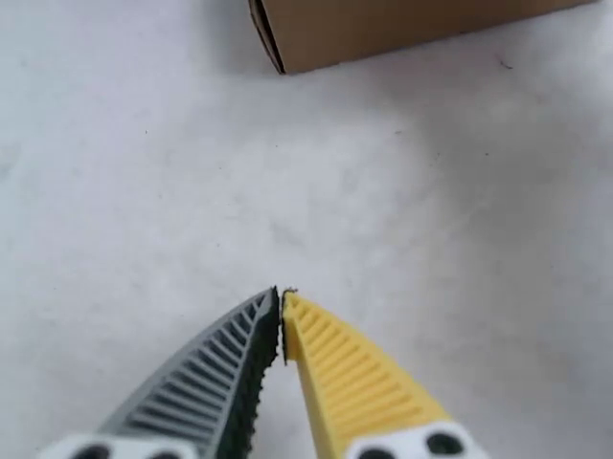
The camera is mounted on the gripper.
- checking depth order, the spot at pixel (430, 197) or the spot at pixel (179, 395) nearer the camera?
- I'd say the spot at pixel (179, 395).
- How far away does the box at (383, 29) sit from the point where this was shot (metres)?
- The camera is 0.192 m from the box at (383, 29).
- How much distance separates the camera from the spot at pixel (101, 269) (metres)?
- That's 0.188 m.
